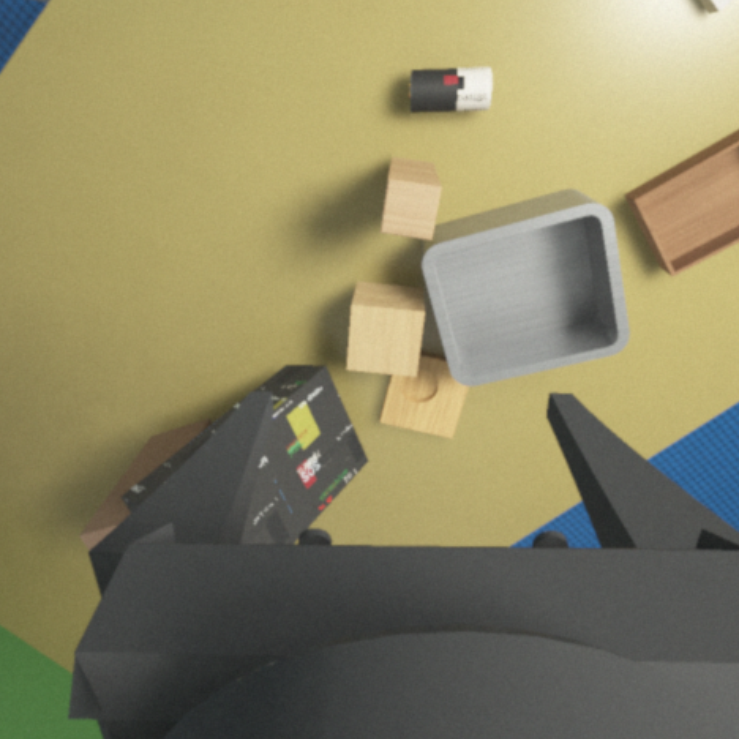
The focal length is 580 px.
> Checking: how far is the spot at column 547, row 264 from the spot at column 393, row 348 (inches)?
5.0 inches.
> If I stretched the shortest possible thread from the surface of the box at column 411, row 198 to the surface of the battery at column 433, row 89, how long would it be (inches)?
1.2 inches.
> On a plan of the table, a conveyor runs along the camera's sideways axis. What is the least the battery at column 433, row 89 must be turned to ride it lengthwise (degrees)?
1 degree.
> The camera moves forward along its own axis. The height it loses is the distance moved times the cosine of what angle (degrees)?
27 degrees.
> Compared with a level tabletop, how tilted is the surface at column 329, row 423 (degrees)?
55 degrees.
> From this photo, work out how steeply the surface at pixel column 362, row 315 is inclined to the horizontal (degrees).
1 degree.
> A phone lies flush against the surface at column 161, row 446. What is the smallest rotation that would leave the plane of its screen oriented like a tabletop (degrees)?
90 degrees.
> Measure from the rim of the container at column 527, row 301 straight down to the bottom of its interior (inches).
1.8 inches.
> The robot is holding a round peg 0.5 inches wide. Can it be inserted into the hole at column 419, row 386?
Yes.
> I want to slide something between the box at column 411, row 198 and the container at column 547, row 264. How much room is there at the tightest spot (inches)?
0.6 inches.
